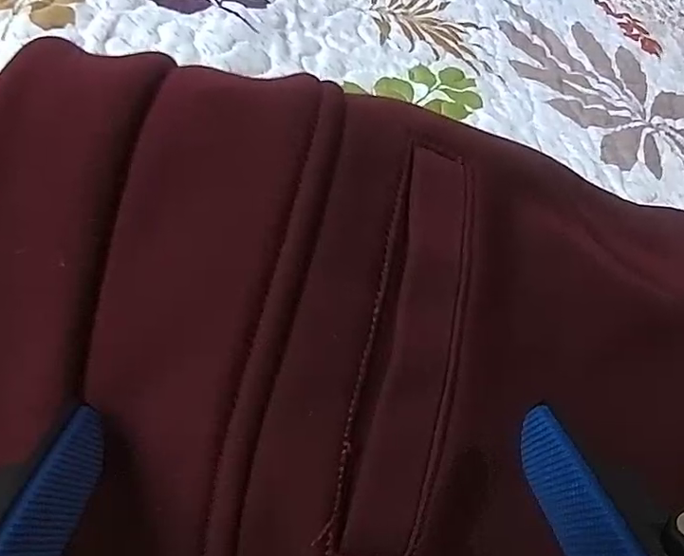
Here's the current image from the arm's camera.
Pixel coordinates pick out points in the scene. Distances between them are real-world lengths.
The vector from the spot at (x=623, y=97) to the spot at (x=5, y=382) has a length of 37.6 cm.
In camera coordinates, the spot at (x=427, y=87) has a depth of 27.3 cm.
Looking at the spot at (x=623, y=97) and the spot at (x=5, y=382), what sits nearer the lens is the spot at (x=5, y=382).
